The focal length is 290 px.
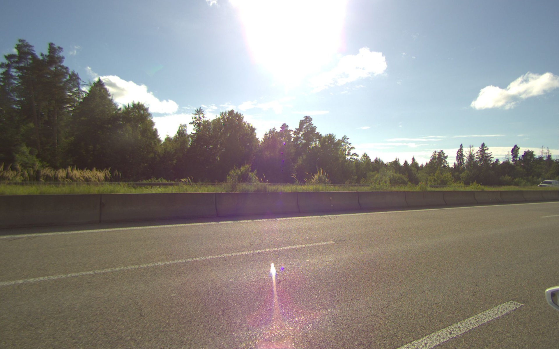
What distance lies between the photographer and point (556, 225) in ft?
31.1

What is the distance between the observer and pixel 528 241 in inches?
278

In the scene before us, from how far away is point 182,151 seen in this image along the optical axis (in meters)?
55.8

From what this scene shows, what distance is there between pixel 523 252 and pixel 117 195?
1042cm

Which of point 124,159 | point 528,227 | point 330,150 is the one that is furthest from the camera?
point 330,150

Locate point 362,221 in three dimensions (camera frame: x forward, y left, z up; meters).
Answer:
(9.55, -2.69, -1.42)

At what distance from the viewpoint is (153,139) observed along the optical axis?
51675mm

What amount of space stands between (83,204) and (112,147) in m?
43.0

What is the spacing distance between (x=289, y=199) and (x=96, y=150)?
52306 mm

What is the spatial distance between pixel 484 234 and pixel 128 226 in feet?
31.4

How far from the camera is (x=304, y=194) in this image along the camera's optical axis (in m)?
12.3

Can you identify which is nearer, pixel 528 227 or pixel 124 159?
pixel 528 227

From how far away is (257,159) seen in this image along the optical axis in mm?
56803

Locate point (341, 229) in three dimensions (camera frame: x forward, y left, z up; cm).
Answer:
(796, -167, -141)

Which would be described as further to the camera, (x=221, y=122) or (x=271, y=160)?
(x=221, y=122)

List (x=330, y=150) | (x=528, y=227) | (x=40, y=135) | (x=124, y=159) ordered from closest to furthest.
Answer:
(x=528, y=227) → (x=124, y=159) → (x=40, y=135) → (x=330, y=150)

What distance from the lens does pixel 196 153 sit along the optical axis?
56.8 m

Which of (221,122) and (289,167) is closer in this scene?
(289,167)

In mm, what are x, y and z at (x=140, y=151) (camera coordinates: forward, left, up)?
(50238, 24778, 4261)

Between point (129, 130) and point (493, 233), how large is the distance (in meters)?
50.9

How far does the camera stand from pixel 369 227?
8330mm

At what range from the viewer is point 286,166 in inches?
2204

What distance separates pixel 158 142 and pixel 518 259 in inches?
2171
